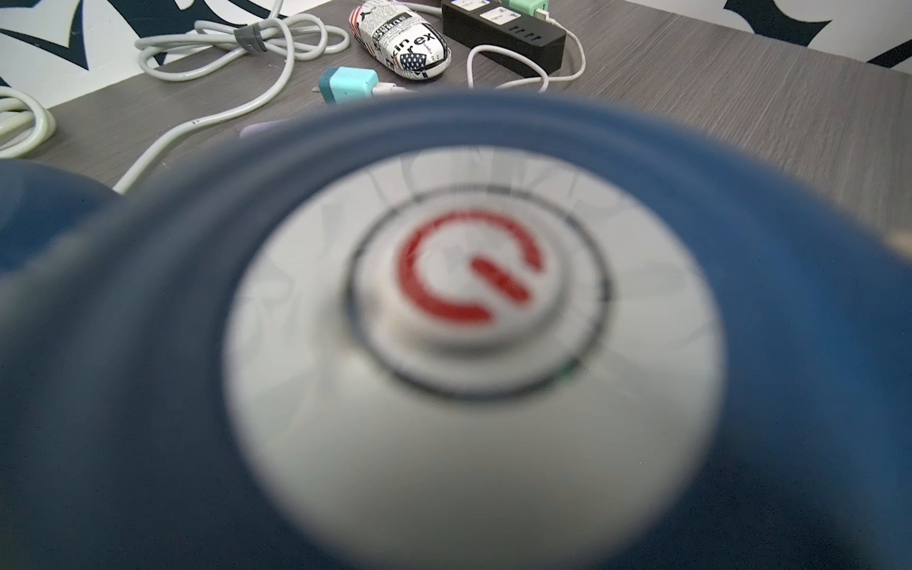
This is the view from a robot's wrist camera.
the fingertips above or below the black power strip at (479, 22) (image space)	below
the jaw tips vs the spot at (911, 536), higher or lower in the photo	higher
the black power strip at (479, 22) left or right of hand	right
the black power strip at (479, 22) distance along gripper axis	36.8cm
